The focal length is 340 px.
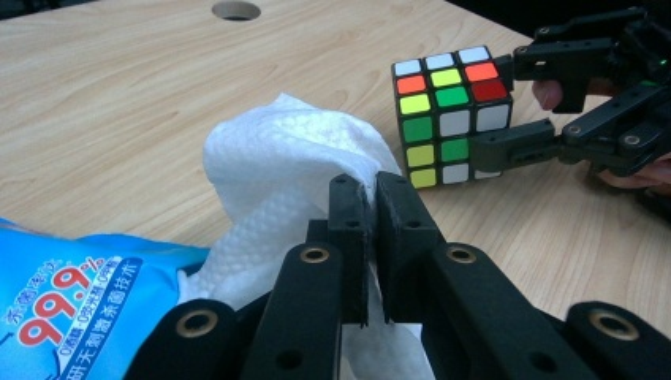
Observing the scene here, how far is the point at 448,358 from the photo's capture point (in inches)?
2.57

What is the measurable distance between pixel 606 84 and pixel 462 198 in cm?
11.3

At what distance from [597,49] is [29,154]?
33.3 cm

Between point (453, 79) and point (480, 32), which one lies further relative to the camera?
point (480, 32)

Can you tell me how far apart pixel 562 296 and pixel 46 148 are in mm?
313

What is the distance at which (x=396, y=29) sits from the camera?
0.376 metres

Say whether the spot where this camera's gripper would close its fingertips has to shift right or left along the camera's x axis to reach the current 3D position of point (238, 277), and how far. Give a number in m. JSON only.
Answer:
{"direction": "left", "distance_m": 0.042}

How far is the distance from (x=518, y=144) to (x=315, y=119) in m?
0.109

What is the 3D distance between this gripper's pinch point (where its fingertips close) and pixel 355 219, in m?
0.032

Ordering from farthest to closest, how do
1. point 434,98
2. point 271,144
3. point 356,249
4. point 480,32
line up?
point 480,32
point 434,98
point 271,144
point 356,249

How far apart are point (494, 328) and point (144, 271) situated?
0.311ft

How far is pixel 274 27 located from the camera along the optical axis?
0.342 m

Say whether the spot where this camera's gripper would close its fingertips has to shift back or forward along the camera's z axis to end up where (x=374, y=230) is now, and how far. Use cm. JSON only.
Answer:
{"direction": "back", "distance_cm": 1.7}

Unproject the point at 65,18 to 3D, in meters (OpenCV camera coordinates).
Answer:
(-0.240, -0.153, 0.304)

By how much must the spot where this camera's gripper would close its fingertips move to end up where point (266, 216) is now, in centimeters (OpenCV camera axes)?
(-3.3, 0.2, 0.3)

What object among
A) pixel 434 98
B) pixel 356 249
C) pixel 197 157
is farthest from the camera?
pixel 197 157

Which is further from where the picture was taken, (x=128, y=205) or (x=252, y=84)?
(x=252, y=84)

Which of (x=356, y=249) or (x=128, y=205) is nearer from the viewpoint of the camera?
(x=356, y=249)

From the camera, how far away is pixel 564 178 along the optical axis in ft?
0.827

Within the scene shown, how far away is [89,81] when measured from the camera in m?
0.252

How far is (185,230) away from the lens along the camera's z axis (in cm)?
18.4

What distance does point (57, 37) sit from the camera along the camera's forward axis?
0.932 feet

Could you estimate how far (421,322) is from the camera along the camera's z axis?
0.265 ft

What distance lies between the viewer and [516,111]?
30.1 centimetres

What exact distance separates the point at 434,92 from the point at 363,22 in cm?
23.4

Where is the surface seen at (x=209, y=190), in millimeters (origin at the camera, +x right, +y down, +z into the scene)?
(-74, 1, 203)

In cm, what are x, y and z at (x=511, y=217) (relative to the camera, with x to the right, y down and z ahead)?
(11.5, 1.8, 22.0)
